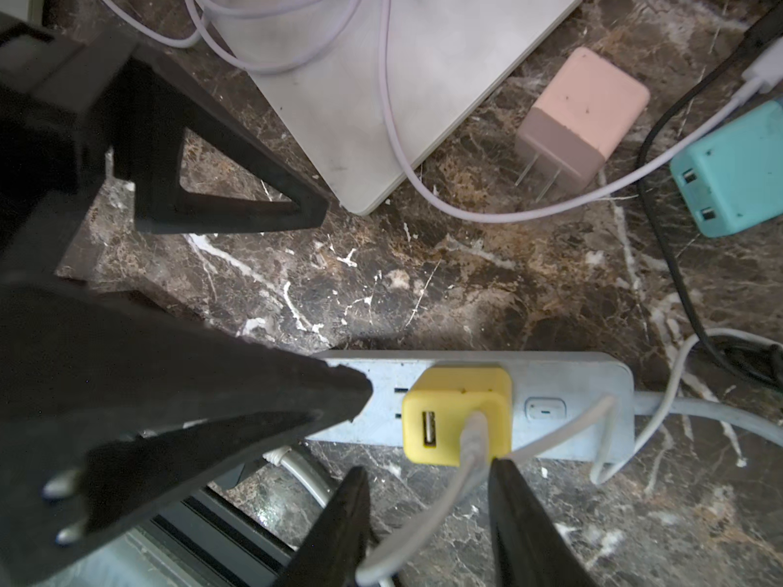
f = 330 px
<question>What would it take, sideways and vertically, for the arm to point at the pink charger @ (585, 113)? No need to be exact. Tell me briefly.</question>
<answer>Shift it 7 centimetres to the right and 9 centimetres up.</answer>
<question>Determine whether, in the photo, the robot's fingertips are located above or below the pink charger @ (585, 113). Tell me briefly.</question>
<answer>In the photo, the robot's fingertips are below the pink charger @ (585, 113).</answer>
